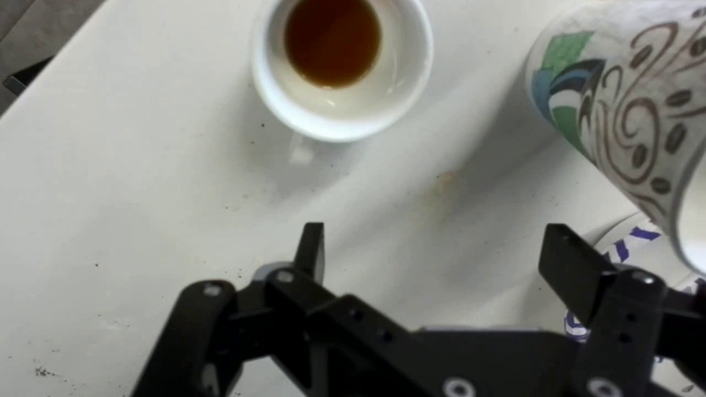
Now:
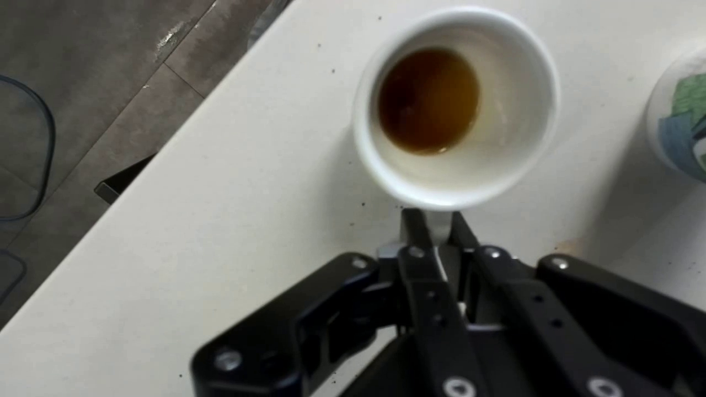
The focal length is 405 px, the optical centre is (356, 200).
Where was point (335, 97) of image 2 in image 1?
[233, 20]
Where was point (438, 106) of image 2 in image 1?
[333, 39]
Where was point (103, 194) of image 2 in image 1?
[14, 88]
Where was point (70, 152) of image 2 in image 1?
out of view
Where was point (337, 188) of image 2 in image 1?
[238, 108]
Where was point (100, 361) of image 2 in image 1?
[18, 251]
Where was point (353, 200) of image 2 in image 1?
[254, 121]
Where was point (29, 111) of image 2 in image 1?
out of view
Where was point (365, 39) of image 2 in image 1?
out of view
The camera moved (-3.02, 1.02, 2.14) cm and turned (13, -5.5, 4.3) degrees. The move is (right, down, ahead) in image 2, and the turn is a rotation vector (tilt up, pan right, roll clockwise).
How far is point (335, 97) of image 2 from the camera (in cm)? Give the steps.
In image 1: (233, 20)
Lens distortion: small
Corrected for the turn = (233, 20) rotated by (-13, 5.5, -4.3) degrees = (273, 132)
Shift in x = 273 - 335 = -62 px
Pixels from centre = 273 - 356 = -83 px
Depth = (focal length · move right - pixels from centre · move ahead) / shift = (405 · (-3.02) - (-83) · 2.14) / (-62) = (-1223.1 - (-177.62)) / (-62) = -1045.48 / (-62) = 16.9 cm
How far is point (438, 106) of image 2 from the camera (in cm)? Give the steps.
In image 1: (333, 39)
Lens distortion: small
Corrected for the turn = (333, 39) rotated by (-13, 5.5, -4.3) degrees = (364, 139)
Shift in x = 364 - 438 = -74 px
Pixels from centre = 364 - 356 = 8 px
Depth = (focal length · move right - pixels from centre · move ahead) / shift = (405 · (-3.02) - 8 · 2.14) / (-74) = (-1223.1 - 17.12) / (-74) = -1240.22 / (-74) = 16.8 cm
